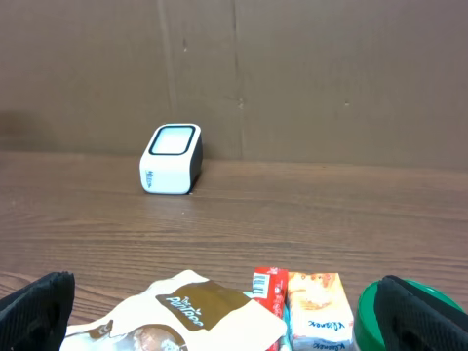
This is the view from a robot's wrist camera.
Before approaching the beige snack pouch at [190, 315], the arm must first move 3.1 cm to the left and 15.1 cm down.
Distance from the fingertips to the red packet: 22.5 cm.
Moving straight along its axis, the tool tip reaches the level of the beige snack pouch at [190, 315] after 12.4 cm.
